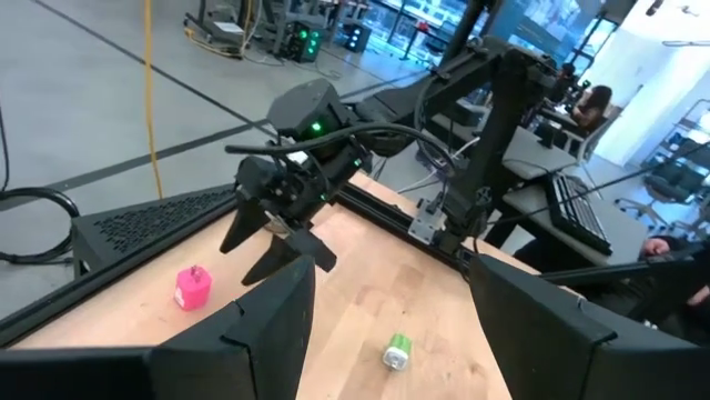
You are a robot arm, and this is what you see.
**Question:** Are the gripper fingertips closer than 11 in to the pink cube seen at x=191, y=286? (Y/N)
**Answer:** N

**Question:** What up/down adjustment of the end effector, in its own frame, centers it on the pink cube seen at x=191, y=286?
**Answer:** down by 7.1 in

